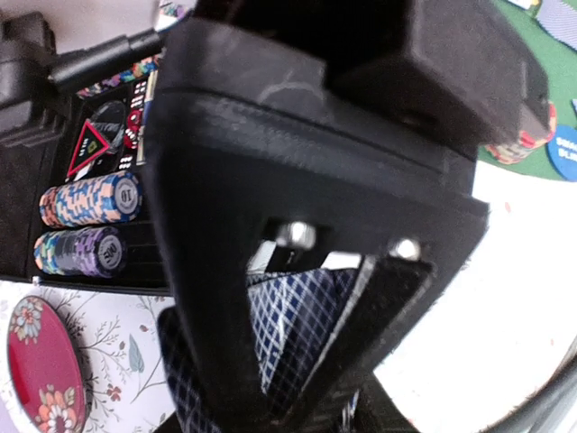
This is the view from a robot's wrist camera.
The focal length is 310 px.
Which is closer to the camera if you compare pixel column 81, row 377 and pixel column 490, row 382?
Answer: pixel column 490, row 382
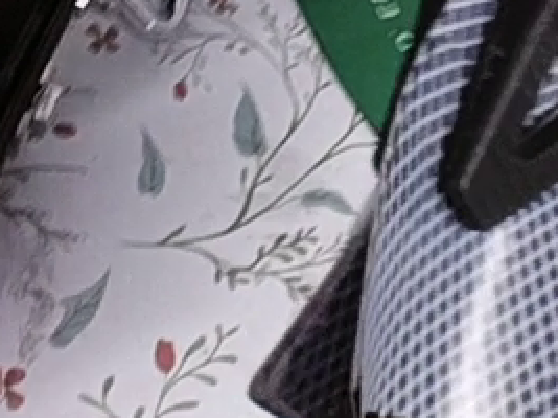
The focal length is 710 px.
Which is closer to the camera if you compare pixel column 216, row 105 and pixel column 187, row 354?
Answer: pixel column 187, row 354
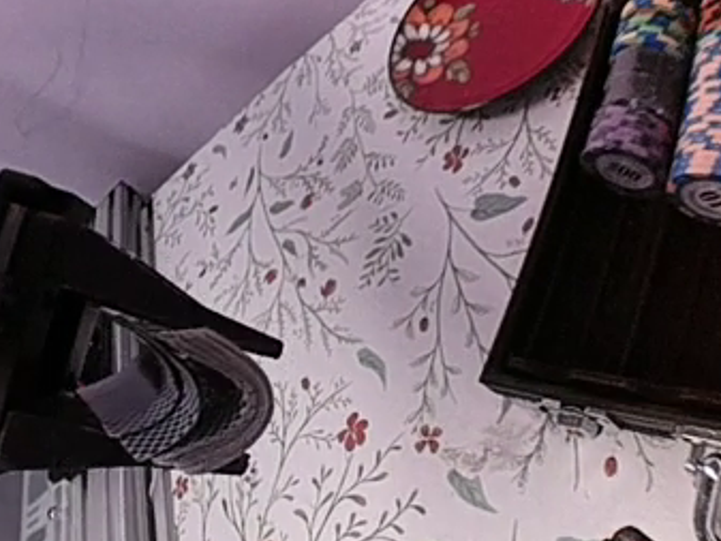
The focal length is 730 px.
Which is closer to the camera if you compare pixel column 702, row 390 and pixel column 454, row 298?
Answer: pixel column 702, row 390
